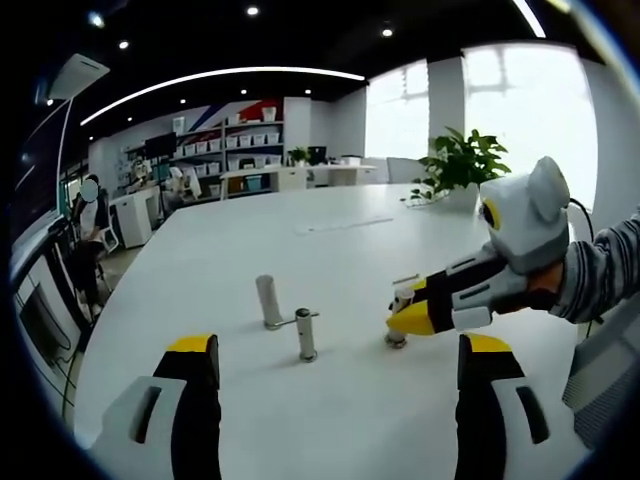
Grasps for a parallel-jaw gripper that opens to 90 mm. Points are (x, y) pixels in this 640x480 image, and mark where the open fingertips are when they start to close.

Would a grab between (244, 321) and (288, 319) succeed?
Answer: No

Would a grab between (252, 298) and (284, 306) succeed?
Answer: Yes

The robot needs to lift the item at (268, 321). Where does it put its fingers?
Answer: [[243, 302], [295, 300]]

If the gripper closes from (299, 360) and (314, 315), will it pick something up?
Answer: Yes

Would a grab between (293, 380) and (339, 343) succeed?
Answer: No

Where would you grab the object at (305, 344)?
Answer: [[279, 342], [330, 328]]

